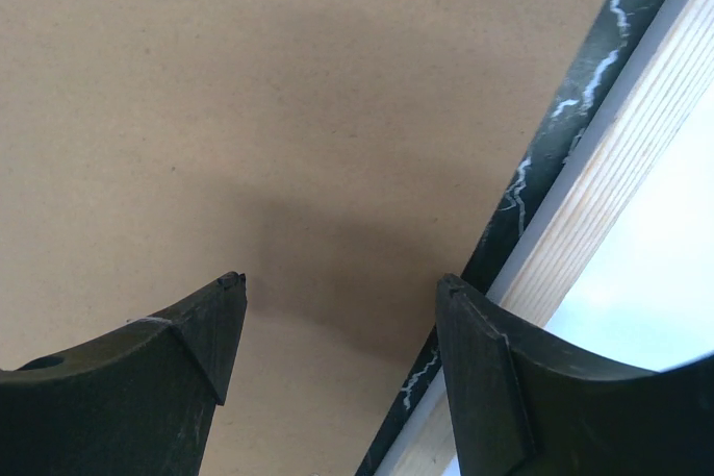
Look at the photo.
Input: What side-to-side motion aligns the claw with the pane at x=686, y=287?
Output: 108 mm right
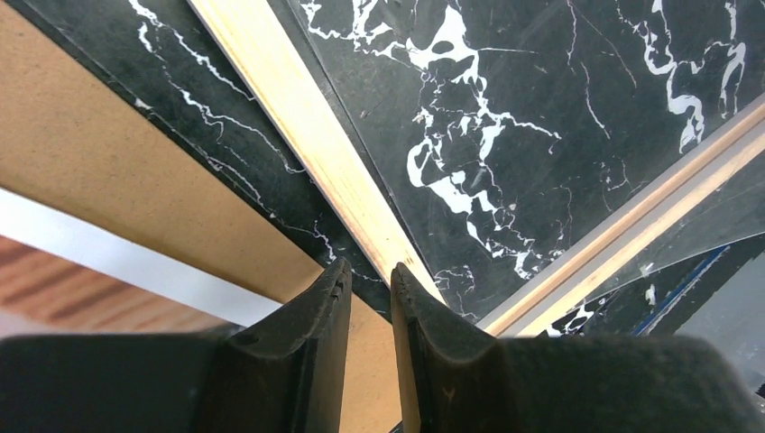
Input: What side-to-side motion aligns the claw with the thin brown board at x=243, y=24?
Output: 40 mm left
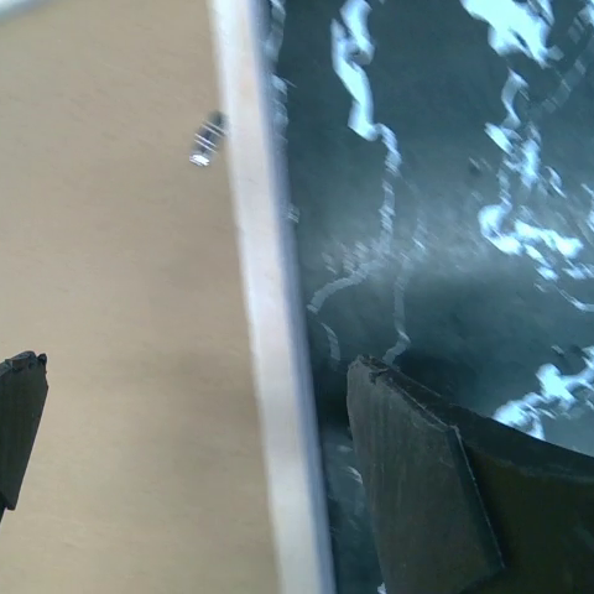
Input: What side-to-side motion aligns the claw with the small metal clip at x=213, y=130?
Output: 7 mm right
